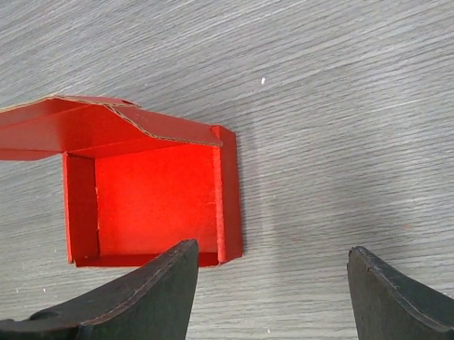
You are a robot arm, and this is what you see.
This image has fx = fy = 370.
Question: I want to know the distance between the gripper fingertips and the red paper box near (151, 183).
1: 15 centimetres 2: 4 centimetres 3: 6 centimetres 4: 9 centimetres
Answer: 1

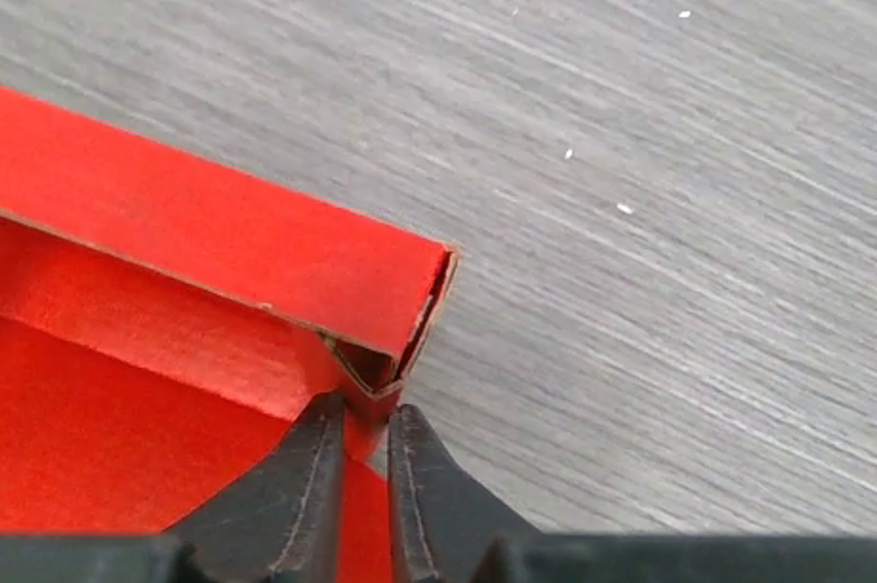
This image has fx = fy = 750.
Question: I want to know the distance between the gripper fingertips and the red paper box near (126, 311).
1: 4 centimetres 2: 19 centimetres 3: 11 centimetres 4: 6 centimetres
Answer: 4

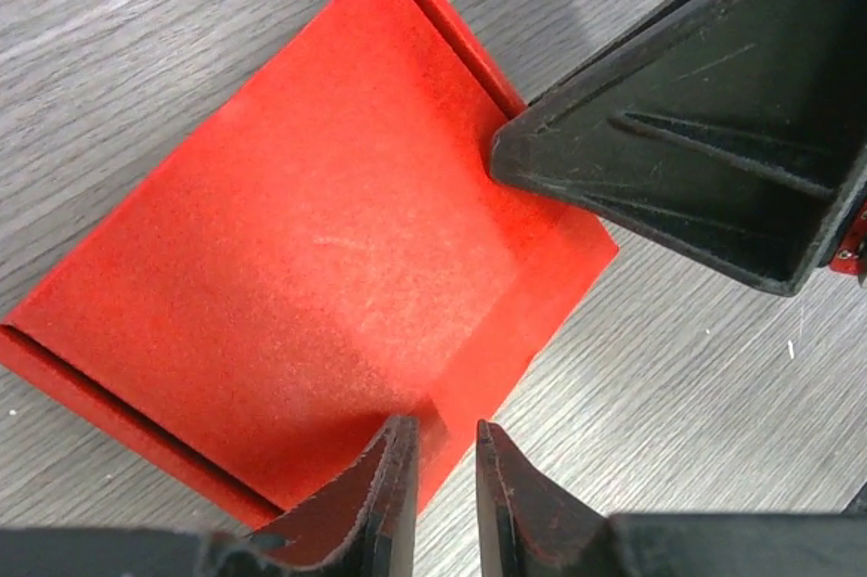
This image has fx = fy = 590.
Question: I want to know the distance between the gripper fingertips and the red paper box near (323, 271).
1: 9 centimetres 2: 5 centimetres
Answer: 2

